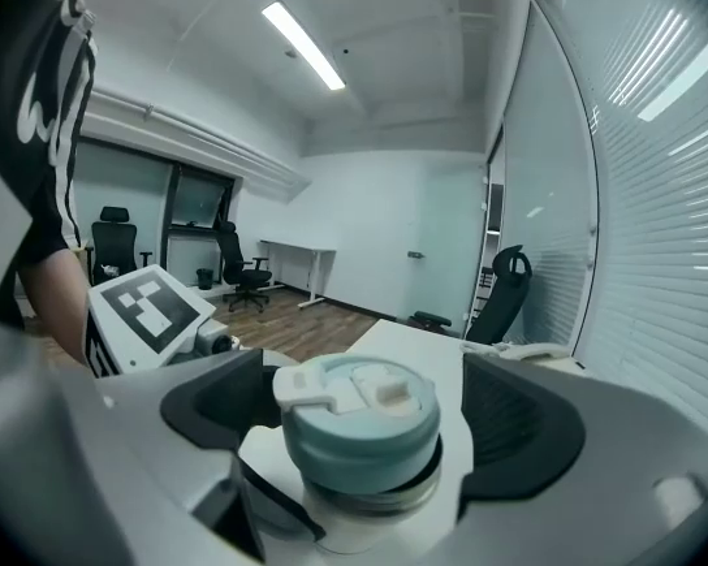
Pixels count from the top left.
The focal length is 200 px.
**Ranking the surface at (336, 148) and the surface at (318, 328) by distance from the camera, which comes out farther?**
the surface at (336, 148)

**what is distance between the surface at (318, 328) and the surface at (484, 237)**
225cm

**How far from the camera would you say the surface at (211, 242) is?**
262cm

